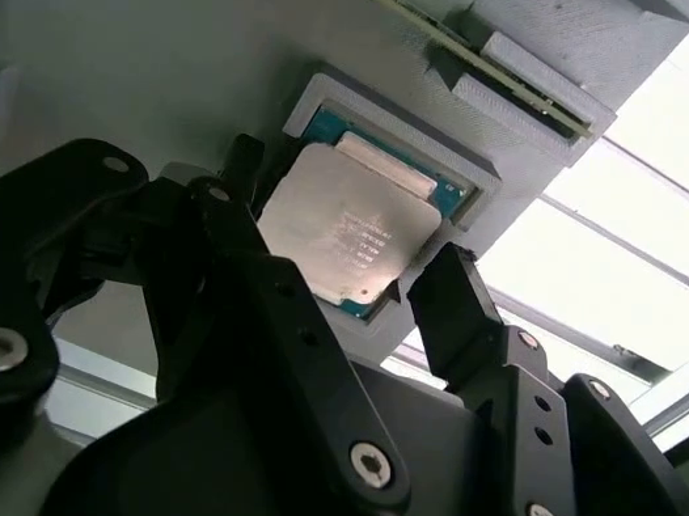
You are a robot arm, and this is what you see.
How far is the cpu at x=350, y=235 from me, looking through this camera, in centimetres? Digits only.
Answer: 14.3
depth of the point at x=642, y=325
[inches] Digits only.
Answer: 7.6
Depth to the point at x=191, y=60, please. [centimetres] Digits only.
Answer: 12.9
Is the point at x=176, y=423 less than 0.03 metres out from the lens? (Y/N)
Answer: N
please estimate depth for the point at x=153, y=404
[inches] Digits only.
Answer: 8.5
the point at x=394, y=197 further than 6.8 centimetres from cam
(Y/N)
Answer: Y
